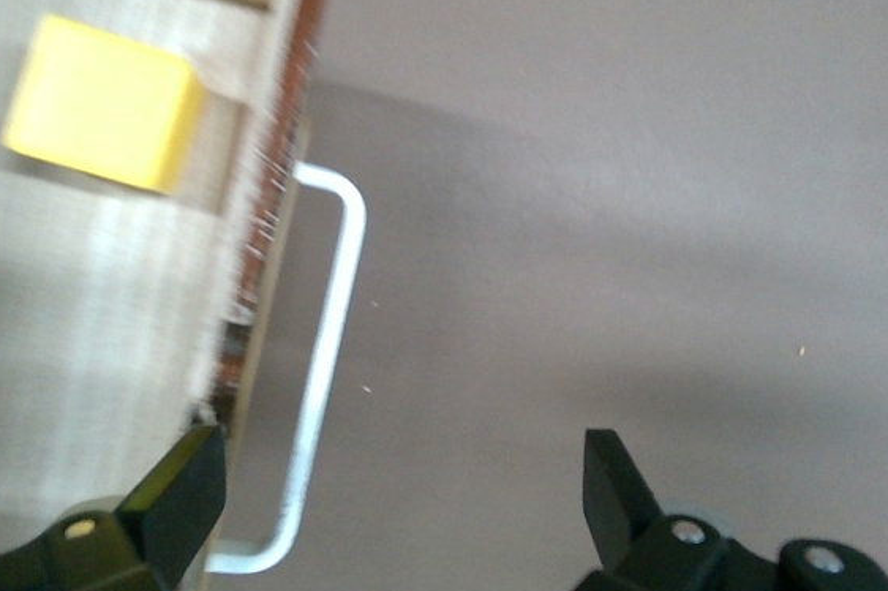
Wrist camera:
<question>How far away is the white handle from the hand's fingertips?</question>
<answer>about 0.129 m</answer>
<question>does the block fall within 0.08 m of gripper tips
Write 1 for yes and 0 for no.</question>
<answer>0</answer>
